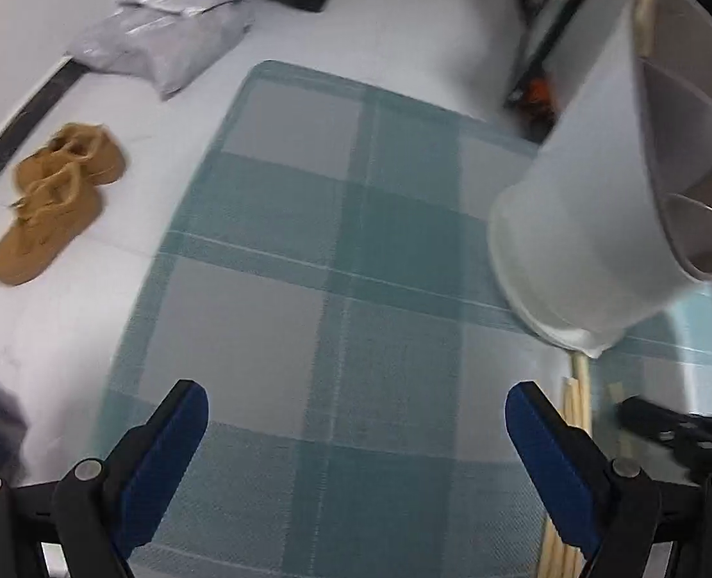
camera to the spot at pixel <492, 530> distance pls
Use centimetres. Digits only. 14.8
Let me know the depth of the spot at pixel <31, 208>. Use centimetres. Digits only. 48.4
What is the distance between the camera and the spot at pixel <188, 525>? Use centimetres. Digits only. 12.5
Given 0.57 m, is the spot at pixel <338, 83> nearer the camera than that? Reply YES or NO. YES
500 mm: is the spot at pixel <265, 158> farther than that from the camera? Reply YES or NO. NO
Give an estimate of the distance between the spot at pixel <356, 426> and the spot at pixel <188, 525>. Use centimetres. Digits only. 8.2
